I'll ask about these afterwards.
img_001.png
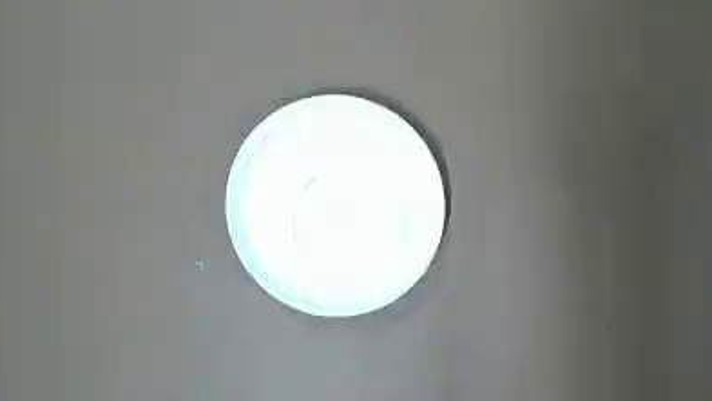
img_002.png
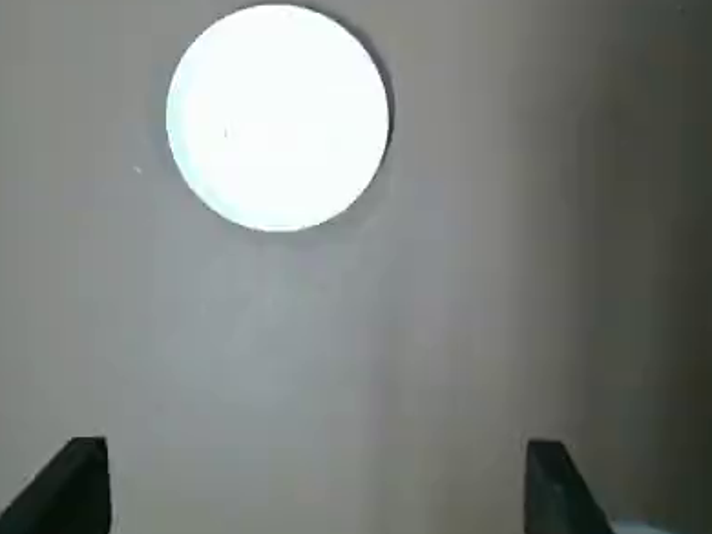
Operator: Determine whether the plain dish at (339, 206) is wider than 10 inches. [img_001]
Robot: no
